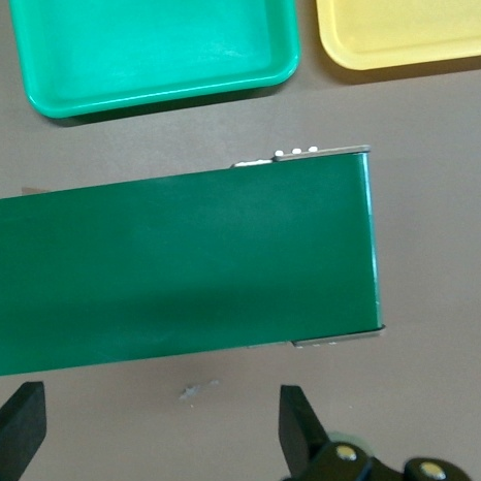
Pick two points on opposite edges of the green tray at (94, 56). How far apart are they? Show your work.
True size ~ 25.3 cm
Edges: (20, 58), (298, 58)
Size in the image = 298 - 20 = 278 px
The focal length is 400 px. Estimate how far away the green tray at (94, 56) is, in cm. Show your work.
Distance from the camera = focal length * true size / size in the image = 400 * 25.3 / 278 = 36.4 cm
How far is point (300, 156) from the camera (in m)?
0.322
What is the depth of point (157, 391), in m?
0.415
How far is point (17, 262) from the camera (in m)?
0.331
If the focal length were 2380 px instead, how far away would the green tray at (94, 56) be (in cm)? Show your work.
Distance from the camera = focal length * true size / size in the image = 2380 * 25.3 / 278 = 216.6 cm
